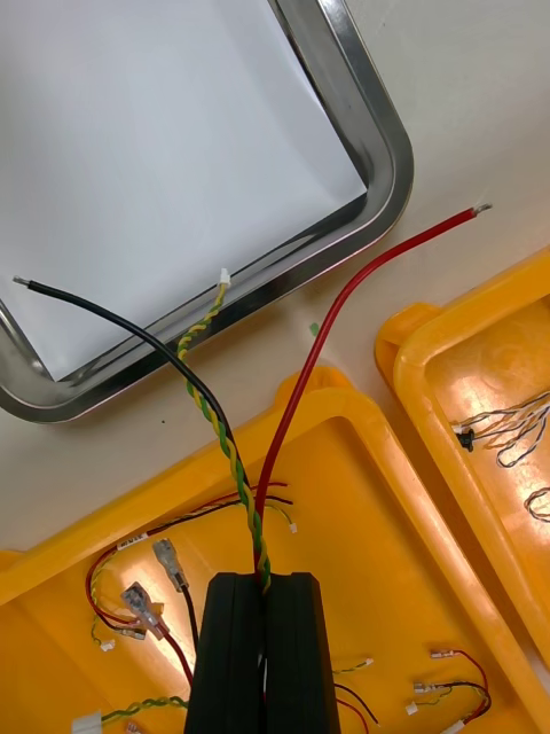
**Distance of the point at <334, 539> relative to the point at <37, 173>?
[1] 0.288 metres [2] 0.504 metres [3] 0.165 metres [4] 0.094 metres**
1

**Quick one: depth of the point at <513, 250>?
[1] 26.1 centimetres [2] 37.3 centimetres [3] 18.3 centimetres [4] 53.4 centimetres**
1

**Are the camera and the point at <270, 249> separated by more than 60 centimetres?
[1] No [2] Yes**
1

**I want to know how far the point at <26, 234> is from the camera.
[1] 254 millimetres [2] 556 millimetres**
1

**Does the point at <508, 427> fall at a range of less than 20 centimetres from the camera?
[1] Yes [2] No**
2

